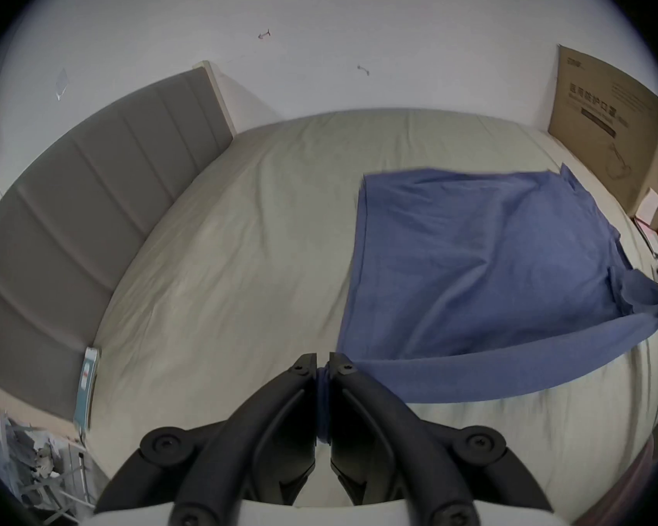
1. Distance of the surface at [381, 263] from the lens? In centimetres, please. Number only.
26.0
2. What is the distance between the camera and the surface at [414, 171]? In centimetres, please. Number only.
35.5
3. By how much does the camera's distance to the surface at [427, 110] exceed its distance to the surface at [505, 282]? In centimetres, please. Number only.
45.3
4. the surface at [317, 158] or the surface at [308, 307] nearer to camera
surface at [308, 307]
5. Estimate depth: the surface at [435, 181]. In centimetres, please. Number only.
33.7
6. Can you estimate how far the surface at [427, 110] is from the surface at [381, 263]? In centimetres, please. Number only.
78.0
